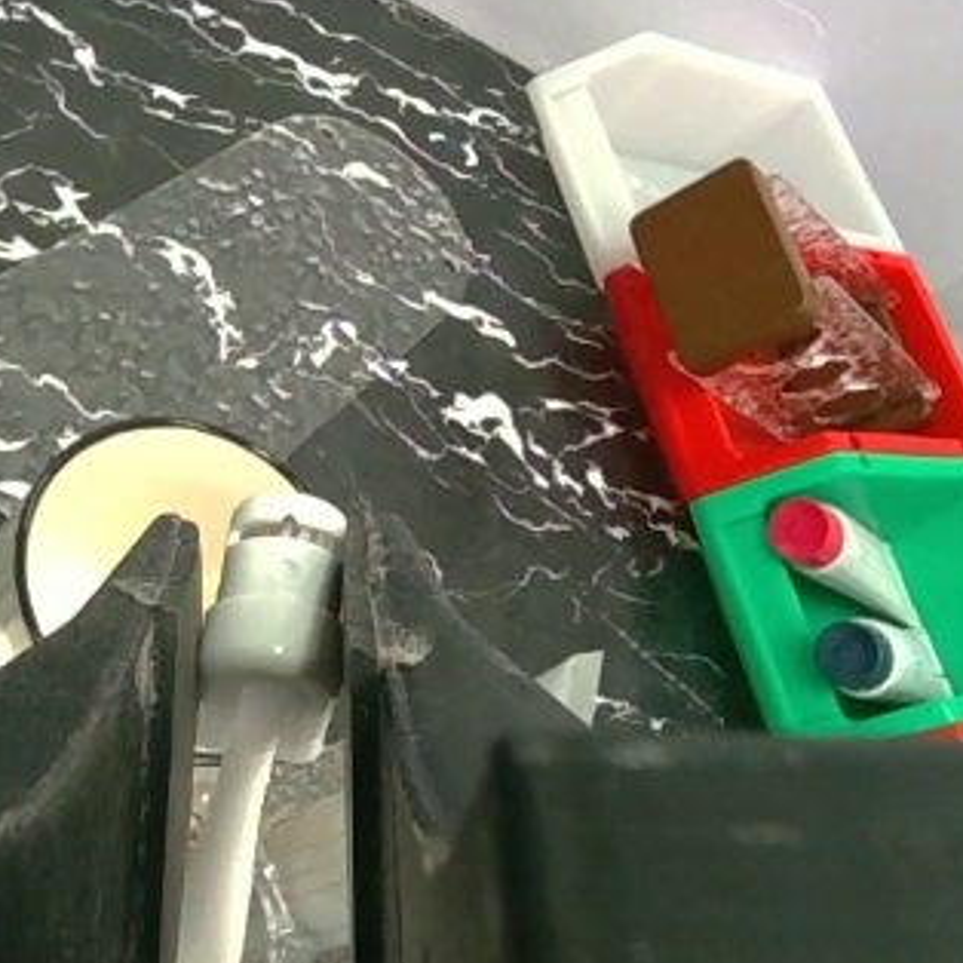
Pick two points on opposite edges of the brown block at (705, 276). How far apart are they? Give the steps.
Actual span ≈ 6.0 cm
Opposite edges: (656, 296), (793, 241)
Apparent span = √((793 - 656)² + (296 - 241)²) = 148 px
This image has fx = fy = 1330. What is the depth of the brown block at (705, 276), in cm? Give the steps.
Distance = focal length × actual span / apparent span = 1330 × 6.0 / 148 = 53.9 cm
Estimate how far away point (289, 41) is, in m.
0.650
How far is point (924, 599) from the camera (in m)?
0.668
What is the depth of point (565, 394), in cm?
62.3
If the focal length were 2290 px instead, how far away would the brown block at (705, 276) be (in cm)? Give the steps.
Distance = focal length × actual span / apparent span = 2290 × 6.0 / 148 = 92.8 cm
